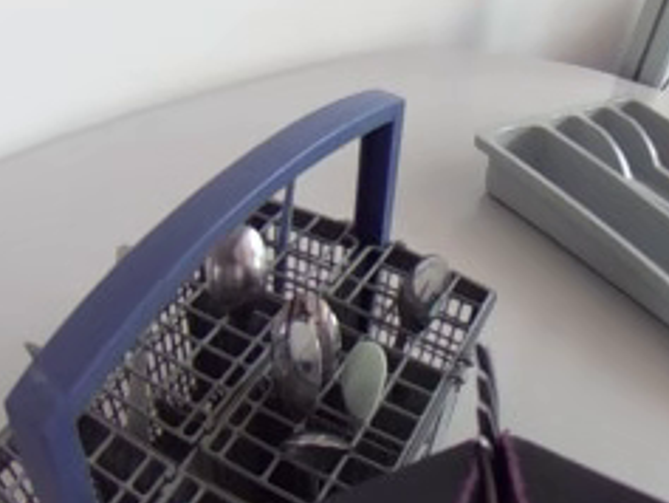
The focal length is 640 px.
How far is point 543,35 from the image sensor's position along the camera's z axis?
1.102m

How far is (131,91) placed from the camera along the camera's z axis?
672 millimetres

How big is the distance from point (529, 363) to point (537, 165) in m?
0.256

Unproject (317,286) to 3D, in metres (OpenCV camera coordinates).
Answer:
(-0.008, 0.017, 0.310)

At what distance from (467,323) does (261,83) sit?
1.717ft

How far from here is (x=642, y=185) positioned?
2.123ft

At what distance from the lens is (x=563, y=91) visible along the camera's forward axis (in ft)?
2.711

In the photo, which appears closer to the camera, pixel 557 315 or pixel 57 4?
pixel 557 315

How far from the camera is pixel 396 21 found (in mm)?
866

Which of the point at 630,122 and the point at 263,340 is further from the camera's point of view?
the point at 630,122

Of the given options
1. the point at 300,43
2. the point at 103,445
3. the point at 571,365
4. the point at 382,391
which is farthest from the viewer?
the point at 300,43

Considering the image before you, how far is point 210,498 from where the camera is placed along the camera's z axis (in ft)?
0.725

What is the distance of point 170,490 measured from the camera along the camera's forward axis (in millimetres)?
216

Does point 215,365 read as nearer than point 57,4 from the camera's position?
Yes

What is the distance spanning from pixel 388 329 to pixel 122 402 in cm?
12.7

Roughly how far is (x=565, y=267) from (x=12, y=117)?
1.839 feet

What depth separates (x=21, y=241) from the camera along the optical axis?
49.7 centimetres

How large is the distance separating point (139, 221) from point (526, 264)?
331mm

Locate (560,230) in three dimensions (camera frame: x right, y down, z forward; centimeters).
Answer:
(19.7, -2.0, 53.7)

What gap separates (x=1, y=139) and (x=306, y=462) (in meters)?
0.533

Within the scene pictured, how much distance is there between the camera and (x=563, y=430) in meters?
0.390

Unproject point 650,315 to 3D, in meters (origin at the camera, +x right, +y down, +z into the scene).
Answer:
(0.263, 0.052, 0.487)

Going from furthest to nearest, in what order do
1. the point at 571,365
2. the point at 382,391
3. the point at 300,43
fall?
the point at 300,43 → the point at 571,365 → the point at 382,391
